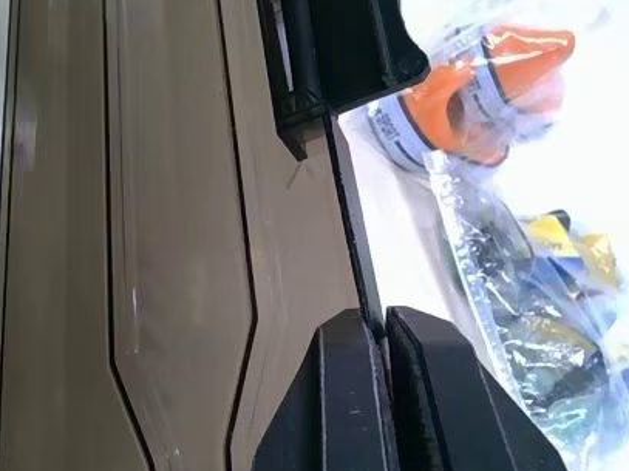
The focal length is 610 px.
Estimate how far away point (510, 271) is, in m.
0.397
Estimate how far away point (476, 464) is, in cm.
6.3
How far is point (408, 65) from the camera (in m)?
0.109
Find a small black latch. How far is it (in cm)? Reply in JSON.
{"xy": [348, 54], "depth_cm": 11.2}
